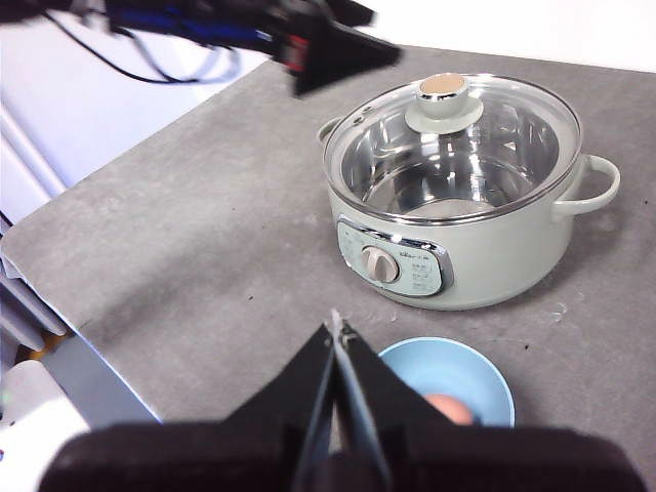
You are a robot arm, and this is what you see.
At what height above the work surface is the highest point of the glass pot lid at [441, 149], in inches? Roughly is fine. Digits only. 7
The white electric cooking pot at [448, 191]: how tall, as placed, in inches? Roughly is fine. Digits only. 7
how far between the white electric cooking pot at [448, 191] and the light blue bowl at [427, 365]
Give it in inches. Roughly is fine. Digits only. 9
